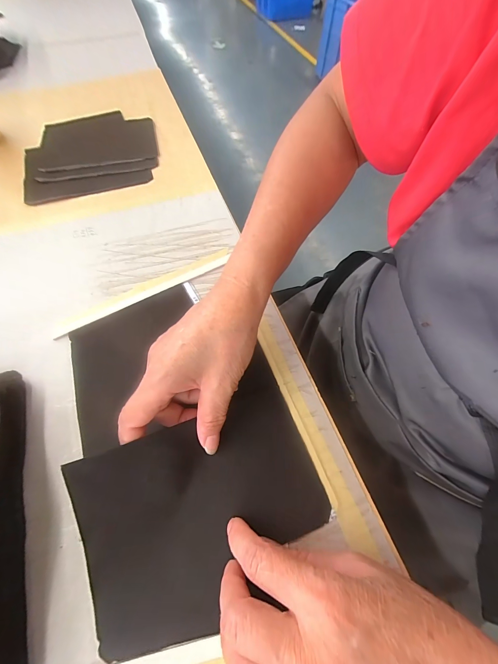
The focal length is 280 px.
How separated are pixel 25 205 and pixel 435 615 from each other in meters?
0.544

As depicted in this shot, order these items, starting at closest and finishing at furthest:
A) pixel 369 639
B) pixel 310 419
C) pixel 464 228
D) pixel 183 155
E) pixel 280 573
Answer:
1. pixel 369 639
2. pixel 280 573
3. pixel 464 228
4. pixel 310 419
5. pixel 183 155

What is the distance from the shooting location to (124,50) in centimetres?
67.6

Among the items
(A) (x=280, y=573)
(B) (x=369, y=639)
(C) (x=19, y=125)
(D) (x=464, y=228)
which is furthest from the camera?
(C) (x=19, y=125)

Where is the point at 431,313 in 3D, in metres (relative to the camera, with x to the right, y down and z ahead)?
(0.138, -0.014, 0.214)

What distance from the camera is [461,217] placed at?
0.183 m

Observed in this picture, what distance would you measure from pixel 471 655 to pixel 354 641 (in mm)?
56

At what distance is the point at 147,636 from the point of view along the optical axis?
0.596 ft

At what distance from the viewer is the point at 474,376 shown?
19.4 centimetres

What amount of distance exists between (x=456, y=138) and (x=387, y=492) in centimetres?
33.1

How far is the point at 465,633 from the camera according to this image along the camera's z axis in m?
0.138

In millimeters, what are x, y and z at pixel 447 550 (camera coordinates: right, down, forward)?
(202, 222, 289)

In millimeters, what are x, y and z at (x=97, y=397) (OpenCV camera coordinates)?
(-138, 60, 258)

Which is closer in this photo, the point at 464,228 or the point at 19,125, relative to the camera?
the point at 464,228

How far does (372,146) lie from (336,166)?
0.032m

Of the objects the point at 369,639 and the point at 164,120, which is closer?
the point at 369,639

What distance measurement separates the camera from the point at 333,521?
21.3 centimetres

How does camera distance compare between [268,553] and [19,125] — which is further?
[19,125]

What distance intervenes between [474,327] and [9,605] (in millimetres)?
350

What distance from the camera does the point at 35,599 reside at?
0.191 meters

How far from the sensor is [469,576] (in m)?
0.295

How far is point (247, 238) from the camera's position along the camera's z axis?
0.226 meters
